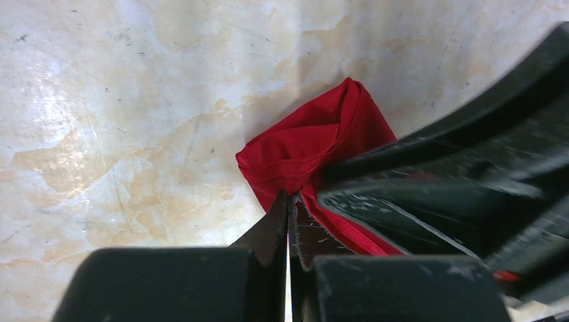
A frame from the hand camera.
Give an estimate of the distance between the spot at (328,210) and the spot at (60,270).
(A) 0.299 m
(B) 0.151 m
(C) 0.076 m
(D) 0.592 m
(B) 0.151 m
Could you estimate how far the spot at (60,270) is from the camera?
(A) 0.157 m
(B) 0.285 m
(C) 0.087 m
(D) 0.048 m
(A) 0.157 m
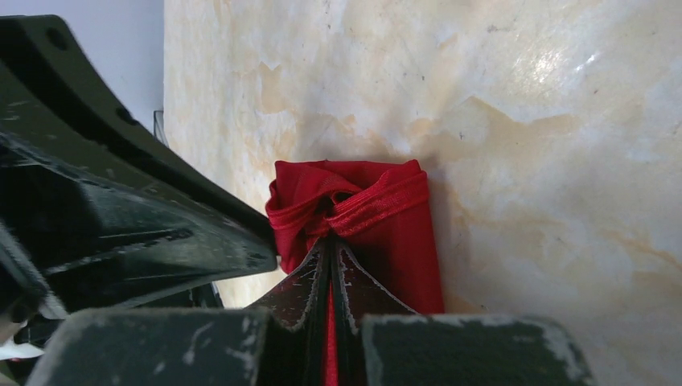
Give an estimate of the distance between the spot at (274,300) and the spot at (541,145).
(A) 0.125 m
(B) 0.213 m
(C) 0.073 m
(C) 0.073 m
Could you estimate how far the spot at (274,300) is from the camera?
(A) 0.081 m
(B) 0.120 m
(A) 0.081 m
